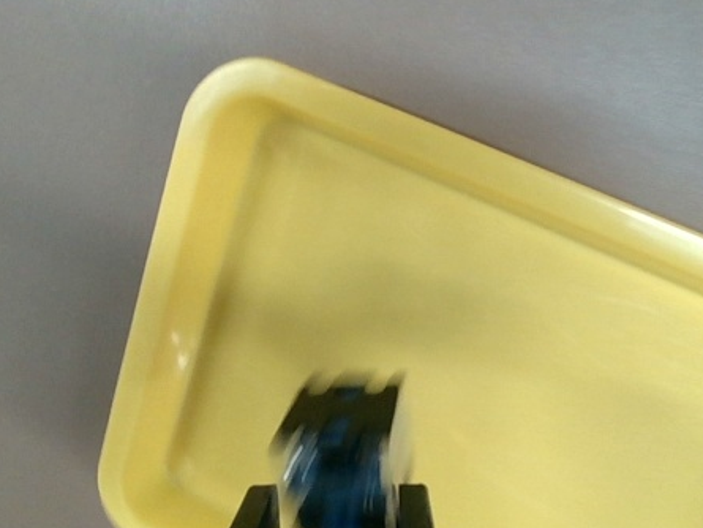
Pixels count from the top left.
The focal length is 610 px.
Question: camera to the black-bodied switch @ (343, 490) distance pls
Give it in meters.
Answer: 0.147 m

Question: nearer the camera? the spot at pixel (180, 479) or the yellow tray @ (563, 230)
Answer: the yellow tray @ (563, 230)

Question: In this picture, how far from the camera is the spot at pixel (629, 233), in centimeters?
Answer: 22.5 cm

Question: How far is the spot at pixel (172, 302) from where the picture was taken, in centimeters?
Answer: 29.1 cm

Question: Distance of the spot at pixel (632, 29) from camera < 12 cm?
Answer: no

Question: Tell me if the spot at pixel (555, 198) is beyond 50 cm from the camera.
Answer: no

